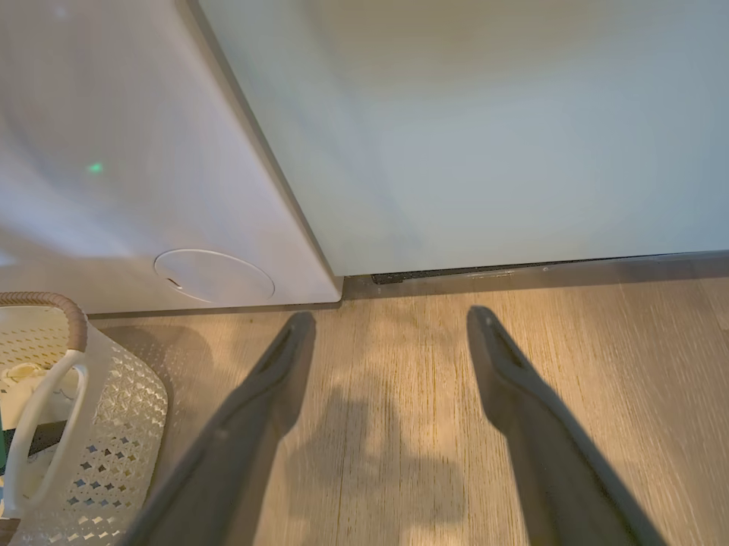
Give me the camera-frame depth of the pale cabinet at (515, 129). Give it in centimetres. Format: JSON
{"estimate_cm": 20.2}
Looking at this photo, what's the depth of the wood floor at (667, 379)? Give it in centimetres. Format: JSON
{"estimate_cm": 32.1}
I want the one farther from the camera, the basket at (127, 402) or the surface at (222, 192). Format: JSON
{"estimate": "basket at (127, 402)"}
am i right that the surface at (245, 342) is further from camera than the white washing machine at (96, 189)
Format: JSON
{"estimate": true}
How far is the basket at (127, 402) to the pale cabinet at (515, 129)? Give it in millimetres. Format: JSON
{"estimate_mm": 382}
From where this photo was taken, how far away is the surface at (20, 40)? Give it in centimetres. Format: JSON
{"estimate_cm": 17.6}
